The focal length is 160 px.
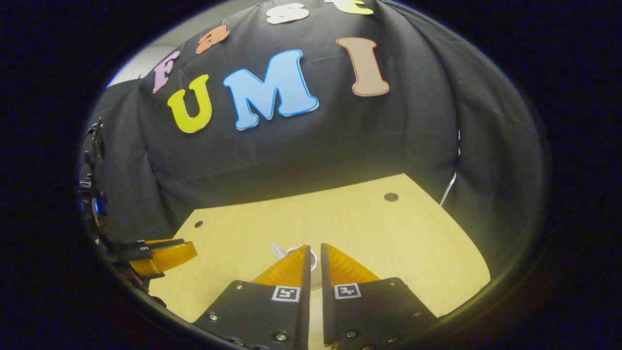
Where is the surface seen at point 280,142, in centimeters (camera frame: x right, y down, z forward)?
(-9.0, -18.8, 53.0)

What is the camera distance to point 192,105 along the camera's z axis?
40.5 cm

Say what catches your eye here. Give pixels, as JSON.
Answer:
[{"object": "cup", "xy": [311, 260]}]

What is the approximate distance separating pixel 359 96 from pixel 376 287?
57.1cm

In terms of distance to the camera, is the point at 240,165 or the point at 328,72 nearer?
the point at 328,72

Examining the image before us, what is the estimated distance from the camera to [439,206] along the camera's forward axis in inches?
14.62

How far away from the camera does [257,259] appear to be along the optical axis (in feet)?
1.328

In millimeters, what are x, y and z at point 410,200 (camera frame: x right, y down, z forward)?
(342, 38, 450)

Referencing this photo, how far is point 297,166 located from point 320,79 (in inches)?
14.24

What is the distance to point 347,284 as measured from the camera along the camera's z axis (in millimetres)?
78

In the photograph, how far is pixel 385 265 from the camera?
295mm

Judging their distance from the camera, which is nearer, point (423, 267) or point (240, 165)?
point (423, 267)

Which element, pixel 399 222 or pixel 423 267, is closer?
pixel 423 267

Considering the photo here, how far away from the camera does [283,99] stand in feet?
1.410

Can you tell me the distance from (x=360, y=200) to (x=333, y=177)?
15.6cm

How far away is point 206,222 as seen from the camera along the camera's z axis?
0.602 m

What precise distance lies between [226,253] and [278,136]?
1.564ft

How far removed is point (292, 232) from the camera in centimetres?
48.0
